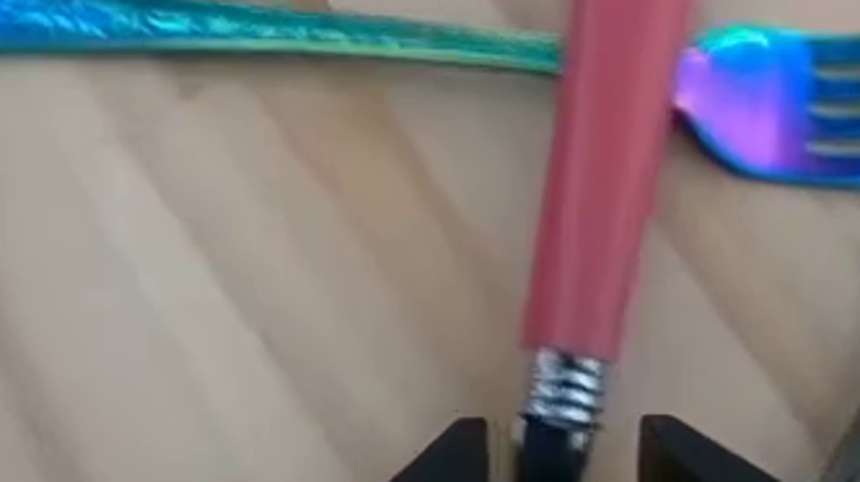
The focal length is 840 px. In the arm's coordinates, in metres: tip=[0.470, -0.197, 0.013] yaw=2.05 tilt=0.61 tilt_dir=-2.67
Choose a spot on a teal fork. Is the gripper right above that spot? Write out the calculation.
Teal fork: at (449, 37)
Spot straight below the gripper: (574, 445)
Error right in the picture ≈ -0.017 m
Error up in the picture ≈ 0.062 m
Picture right, in the arm's axes = (cos(yaw), sin(yaw)) = (cos(2.05), sin(2.05)) = (-0.461, 0.887)
Picture up, in the arm's axes = (-sin(yaw), cos(yaw)) = (-0.887, -0.461)
Move = error right * picture right + error up * picture up = -0.017 * (-0.461, 0.887) + 0.062 * (-0.887, -0.461) = (-0.047, -0.044) m
New position = tip + move = (0.470, -0.197) + (-0.047, -0.044) = (0.423, -0.241) m
Length of the move = sqrt((-0.047)^2 + (-0.044)^2) = 0.064 m
Lined up (within 0.02 m)? 0.064 >= 0.02, so no
